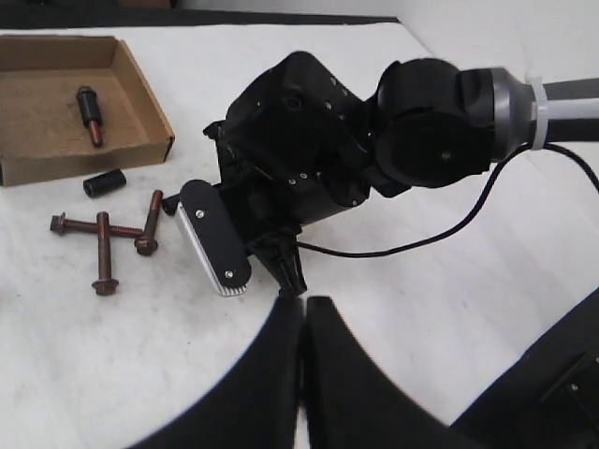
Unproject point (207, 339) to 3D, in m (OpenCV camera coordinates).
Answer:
(-0.078, 0.113, 0.391)

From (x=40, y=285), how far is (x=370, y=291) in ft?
1.00

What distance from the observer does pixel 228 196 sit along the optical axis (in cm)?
31.4

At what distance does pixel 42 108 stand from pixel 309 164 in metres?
0.32

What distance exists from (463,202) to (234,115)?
448mm

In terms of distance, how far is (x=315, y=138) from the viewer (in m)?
0.28

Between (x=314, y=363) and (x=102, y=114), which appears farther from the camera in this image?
(x=102, y=114)

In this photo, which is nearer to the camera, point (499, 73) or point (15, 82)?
point (499, 73)

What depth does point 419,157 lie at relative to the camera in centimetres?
28.1

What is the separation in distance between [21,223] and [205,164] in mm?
183

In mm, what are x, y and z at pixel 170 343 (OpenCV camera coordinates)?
(-105, 113, 376)

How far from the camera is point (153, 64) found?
566 mm

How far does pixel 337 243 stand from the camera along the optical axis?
1.677ft

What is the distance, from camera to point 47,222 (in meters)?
0.40

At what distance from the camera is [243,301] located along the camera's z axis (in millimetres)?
425

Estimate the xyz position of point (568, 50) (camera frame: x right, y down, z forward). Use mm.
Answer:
(407, -234, 709)

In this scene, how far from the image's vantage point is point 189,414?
67mm

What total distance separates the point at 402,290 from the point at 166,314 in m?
0.26

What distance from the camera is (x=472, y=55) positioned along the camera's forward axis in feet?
2.74

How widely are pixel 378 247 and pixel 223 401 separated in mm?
474

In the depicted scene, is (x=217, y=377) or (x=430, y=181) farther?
(x=217, y=377)

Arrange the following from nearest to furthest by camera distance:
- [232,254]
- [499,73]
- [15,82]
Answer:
1. [499,73]
2. [232,254]
3. [15,82]

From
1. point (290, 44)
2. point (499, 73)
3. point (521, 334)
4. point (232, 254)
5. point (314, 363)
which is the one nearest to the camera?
point (314, 363)
